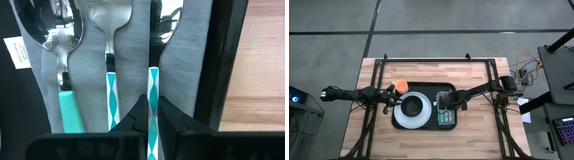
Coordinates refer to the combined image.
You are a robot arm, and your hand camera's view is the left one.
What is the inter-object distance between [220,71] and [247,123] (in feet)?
0.17

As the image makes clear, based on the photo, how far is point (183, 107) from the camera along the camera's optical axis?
0.374 feet

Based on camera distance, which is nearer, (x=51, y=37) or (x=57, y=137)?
(x=57, y=137)

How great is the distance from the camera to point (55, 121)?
12.4cm

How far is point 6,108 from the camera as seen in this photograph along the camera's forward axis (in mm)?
139

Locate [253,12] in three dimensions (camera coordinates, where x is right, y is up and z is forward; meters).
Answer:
(0.072, 0.044, 0.093)

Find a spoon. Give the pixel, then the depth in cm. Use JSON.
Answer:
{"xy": [62, 40], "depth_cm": 10.1}

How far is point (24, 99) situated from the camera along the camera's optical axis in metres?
0.13

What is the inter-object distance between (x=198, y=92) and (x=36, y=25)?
0.13 meters

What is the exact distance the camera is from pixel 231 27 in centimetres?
9.5

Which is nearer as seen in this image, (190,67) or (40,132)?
(190,67)

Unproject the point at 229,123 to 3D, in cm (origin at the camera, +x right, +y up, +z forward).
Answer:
(7.3, -3.6, 12.0)

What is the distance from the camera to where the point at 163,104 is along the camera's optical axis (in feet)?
0.29

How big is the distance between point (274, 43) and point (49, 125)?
0.647 feet

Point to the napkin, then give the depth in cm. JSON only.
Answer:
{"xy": [178, 67], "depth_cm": 10.4}

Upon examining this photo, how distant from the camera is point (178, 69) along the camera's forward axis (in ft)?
0.34

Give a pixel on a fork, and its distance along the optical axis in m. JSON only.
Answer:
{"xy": [109, 44], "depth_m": 0.100}

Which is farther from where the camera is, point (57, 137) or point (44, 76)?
point (44, 76)

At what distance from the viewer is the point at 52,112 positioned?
122 mm

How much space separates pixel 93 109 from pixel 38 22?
0.07 m
